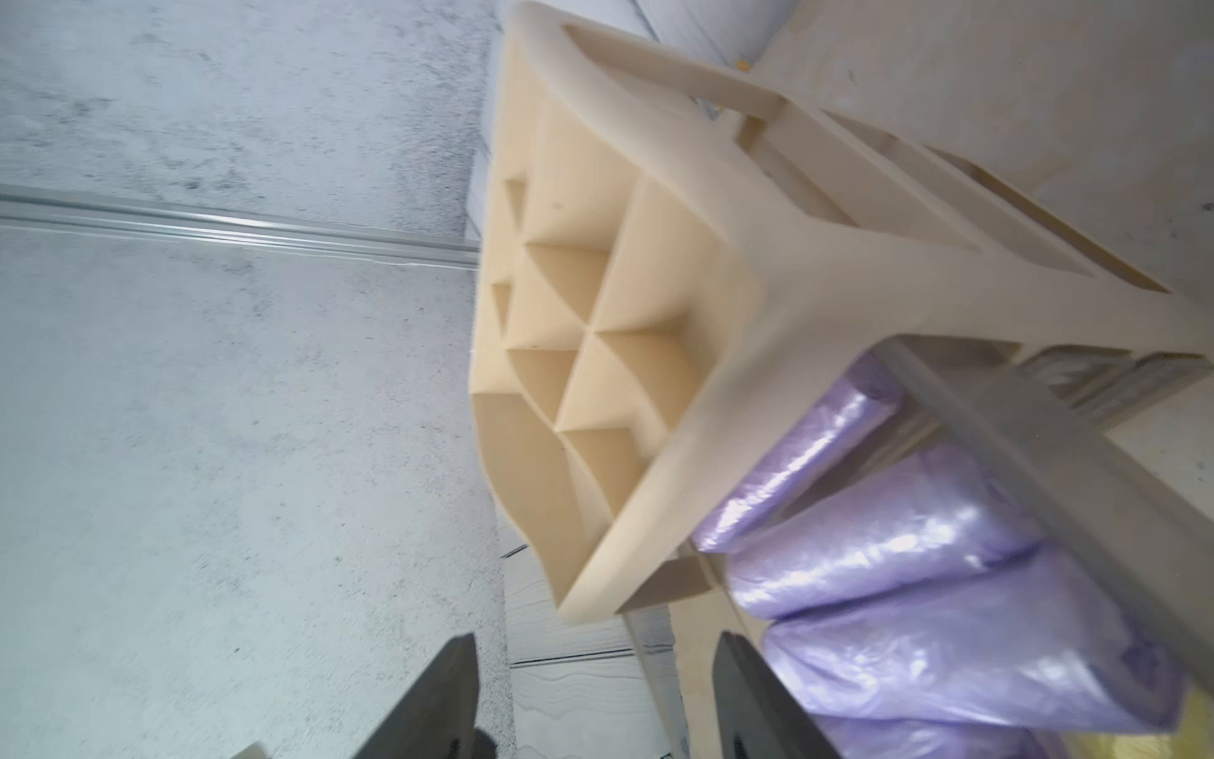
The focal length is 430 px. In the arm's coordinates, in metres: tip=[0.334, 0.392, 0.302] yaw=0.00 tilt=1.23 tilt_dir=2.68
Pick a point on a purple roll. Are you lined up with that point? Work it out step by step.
Purple roll: pixel (803, 446)
Spot straight below the gripper: (871, 582)
Gap right in the image ≈ -0.034 m
Gap up in the image ≈ 0.033 m
Image right, in the arm's axes = (cos(yaw), sin(yaw)) = (cos(0.00), sin(0.00)) = (1.000, 0.000)
Image up, in the arm's axes = (-sin(yaw), cos(yaw)) = (0.000, 1.000)
Move = gap right × image right + gap up × image up = -0.034 × (1.000, 0.000) + 0.033 × (0.000, 1.000) = (-0.034, 0.033) m
New position = tip + move = (0.334, 0.392) + (-0.034, 0.033) = (0.300, 0.425) m
Distance to move = √((-0.034)² + 0.033²) = 0.047 m
Lined up (within 0.02 m)? 0.047 ≥ 0.02, so no
